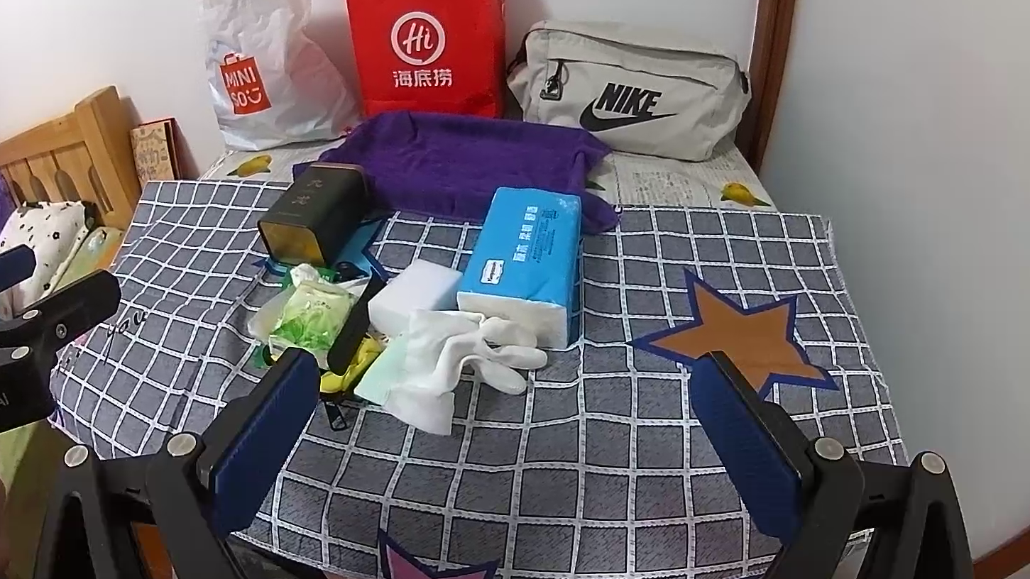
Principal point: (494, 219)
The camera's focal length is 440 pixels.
how far is the white sponge from the camera along each axis (x right, y up, z backward)? give three numbers in millimeters.
Answer: (-78, -58, -361)
Compute the position of the blue tissue pack relative to the camera in millimeters. Axis convention: x right, y up, z backward.
Answer: (15, -29, -358)
Give the green wipes packet's coordinates in the camera frame, in millimeters, with axes x right, y up, z backward.
Answer: (-157, -75, -316)
